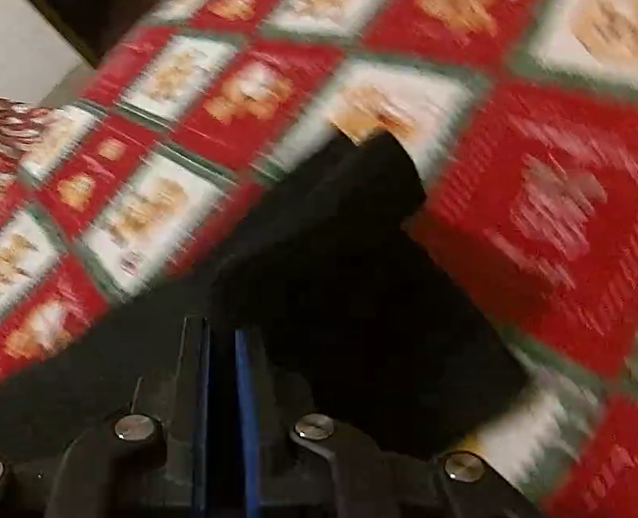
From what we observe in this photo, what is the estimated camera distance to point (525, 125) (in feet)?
0.581

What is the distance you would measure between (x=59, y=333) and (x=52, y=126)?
0.239 meters

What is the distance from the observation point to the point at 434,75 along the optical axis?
21.5 centimetres

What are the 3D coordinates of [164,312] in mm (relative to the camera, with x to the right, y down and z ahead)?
(-67, 24, 206)

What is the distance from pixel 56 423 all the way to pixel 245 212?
138 millimetres

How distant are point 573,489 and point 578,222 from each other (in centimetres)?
8.4

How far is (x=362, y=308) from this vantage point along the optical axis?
0.145m

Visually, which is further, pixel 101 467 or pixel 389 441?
pixel 389 441

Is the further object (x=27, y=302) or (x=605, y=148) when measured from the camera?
(x=27, y=302)

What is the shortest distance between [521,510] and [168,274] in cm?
19.6

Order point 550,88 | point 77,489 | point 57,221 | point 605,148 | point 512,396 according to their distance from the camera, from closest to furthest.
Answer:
point 77,489, point 512,396, point 605,148, point 550,88, point 57,221

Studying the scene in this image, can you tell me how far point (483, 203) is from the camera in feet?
0.561

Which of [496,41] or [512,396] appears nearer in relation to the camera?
[512,396]

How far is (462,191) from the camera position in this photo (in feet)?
0.583

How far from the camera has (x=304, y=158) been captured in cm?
22.5

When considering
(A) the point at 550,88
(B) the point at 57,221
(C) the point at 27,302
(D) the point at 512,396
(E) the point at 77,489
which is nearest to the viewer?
(E) the point at 77,489

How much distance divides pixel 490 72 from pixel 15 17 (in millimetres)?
2516

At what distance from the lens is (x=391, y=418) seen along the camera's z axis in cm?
14.3

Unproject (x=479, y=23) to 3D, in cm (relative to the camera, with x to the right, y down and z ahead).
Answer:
(8.6, -11.3, 21.7)

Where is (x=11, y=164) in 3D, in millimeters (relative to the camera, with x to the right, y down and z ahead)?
(-413, -122, 558)

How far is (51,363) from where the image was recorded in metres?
0.220

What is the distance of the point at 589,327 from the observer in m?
0.130

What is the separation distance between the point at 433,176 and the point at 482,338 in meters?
0.071
